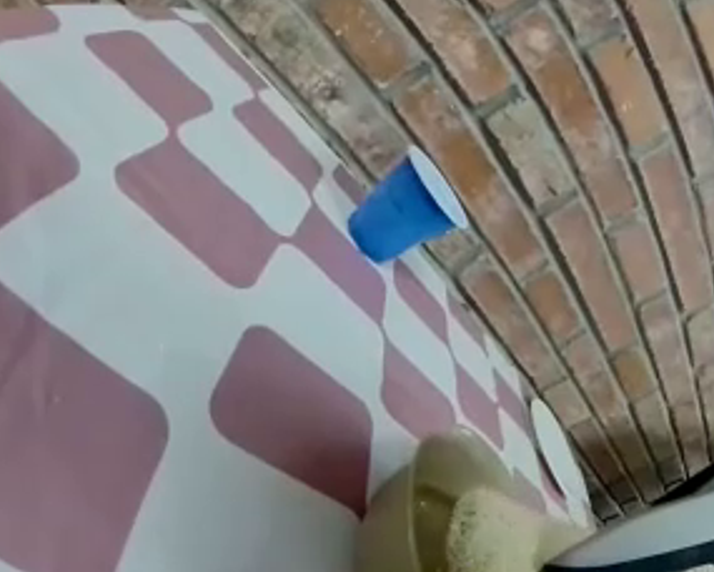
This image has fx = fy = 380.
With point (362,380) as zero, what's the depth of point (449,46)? Around 124mm deeper.
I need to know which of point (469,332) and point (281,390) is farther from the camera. Point (469,332) is further.
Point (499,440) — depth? Depth: 327mm.
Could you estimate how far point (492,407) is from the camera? 357mm or so.
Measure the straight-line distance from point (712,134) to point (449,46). About 298mm apart.
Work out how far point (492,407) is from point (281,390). roughly 265mm
